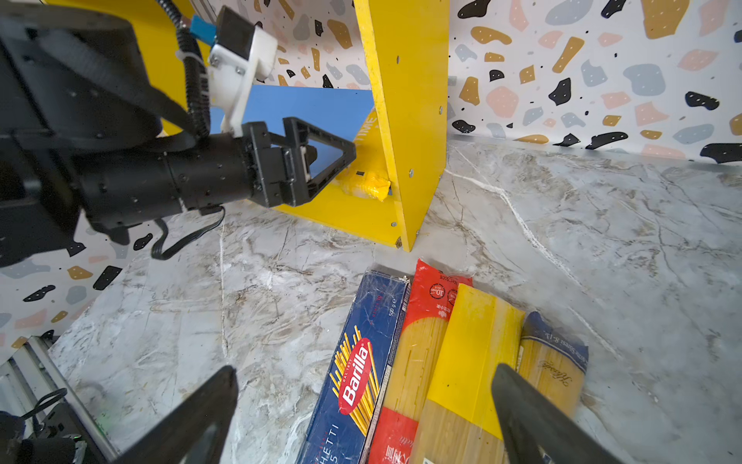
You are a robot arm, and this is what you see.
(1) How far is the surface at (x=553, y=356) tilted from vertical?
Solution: about 83°
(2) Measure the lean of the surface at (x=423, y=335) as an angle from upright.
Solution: about 84°
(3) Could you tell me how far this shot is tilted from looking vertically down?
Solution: about 37°
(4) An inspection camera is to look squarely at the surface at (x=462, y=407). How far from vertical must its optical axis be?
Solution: about 9°
